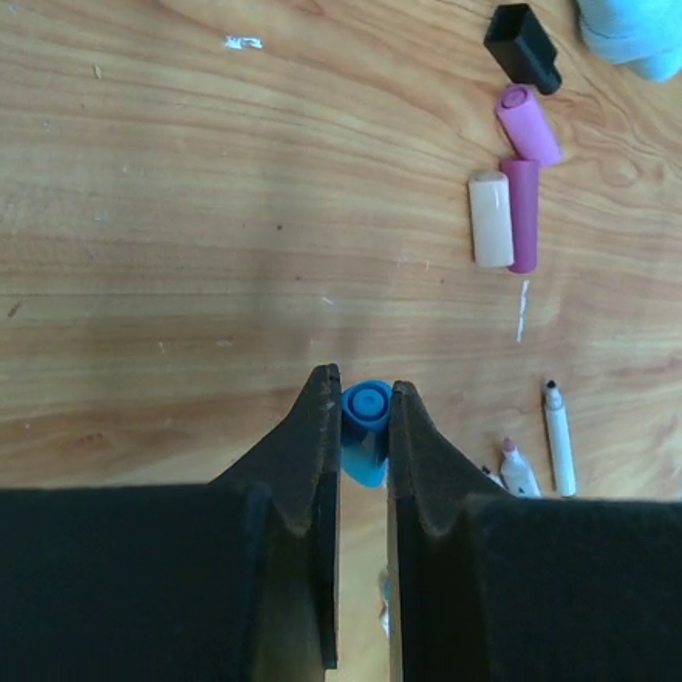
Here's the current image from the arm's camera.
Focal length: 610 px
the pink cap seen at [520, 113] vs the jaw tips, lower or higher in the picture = higher
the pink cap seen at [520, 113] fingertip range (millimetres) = 105
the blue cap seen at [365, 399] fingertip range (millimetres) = 20
